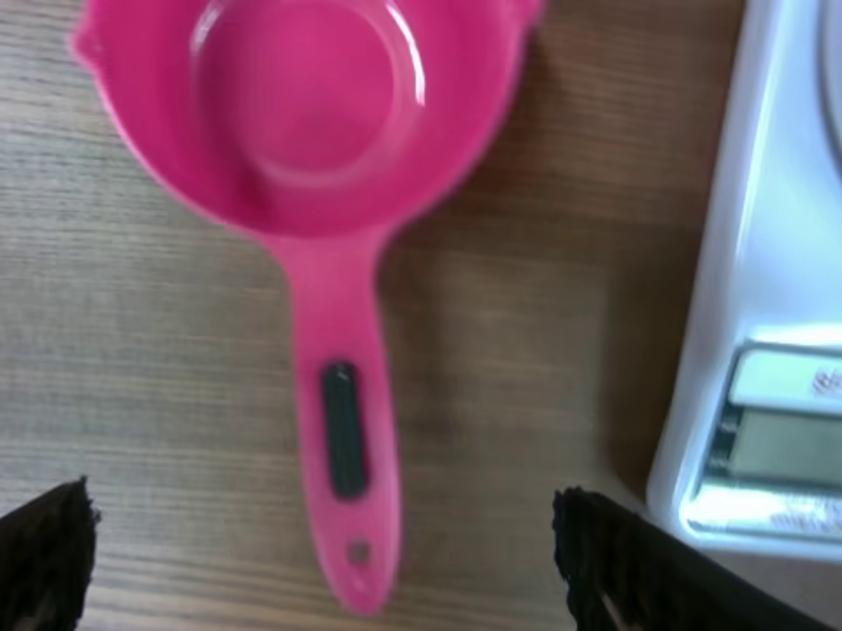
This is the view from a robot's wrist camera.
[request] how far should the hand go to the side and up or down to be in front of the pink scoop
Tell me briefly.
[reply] Slide 0.01 m to the left and 0.05 m up.
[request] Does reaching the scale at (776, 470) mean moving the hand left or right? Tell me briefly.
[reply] Right, I think.
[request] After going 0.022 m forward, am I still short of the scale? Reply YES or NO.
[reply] YES
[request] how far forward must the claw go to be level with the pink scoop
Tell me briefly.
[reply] About 0.10 m.
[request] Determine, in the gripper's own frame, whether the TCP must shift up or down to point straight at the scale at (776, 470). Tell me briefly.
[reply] Go down.
